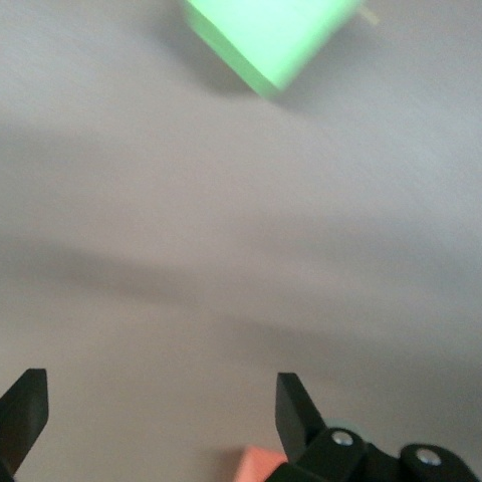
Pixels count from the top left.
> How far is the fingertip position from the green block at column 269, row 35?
17cm
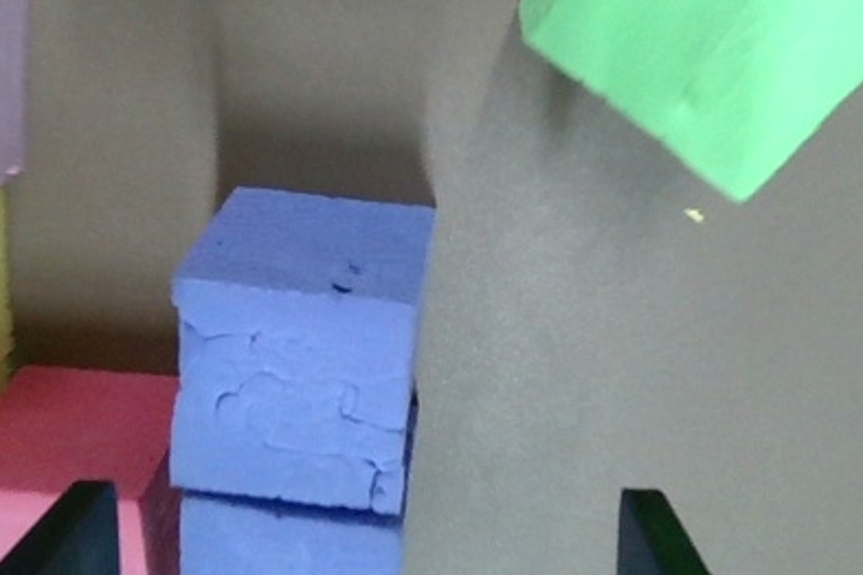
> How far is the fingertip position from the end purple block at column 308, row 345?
4cm
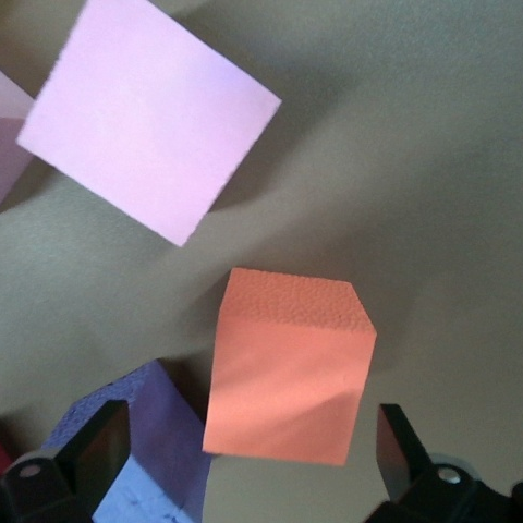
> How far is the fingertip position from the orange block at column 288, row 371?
3cm
